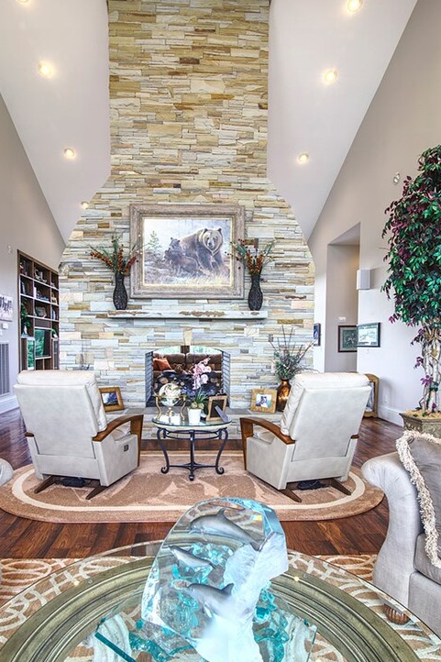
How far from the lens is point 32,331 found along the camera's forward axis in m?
7.86

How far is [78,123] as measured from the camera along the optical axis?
22.1ft

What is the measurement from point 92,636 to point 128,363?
14.4 ft

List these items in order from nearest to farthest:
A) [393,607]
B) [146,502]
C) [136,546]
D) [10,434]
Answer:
[393,607], [136,546], [146,502], [10,434]

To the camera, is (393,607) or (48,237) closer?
(393,607)

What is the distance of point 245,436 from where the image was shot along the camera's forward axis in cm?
356

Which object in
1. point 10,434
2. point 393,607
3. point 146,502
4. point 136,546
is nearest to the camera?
point 393,607

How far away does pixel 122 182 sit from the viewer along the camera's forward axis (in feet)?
17.7

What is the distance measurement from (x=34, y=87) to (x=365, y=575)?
7444 mm

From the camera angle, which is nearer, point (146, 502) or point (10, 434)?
point (146, 502)

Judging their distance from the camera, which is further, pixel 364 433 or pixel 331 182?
pixel 331 182

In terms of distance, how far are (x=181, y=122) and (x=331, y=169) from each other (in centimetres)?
381

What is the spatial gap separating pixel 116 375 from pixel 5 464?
3.57 meters

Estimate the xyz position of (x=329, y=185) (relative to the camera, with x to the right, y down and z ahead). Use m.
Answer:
(2.19, -2.91, 8.66)

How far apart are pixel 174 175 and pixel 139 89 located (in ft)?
3.78

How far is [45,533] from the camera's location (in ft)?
7.79

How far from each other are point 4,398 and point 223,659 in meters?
6.59

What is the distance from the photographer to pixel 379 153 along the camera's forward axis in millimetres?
6644

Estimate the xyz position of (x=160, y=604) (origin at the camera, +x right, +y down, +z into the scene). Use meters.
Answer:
(-0.15, 0.67, 0.95)

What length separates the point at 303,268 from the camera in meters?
5.61

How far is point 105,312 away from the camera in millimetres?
5270

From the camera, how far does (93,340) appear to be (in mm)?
5253

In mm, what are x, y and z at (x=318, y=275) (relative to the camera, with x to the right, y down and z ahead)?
(2265, -1257, 9794)
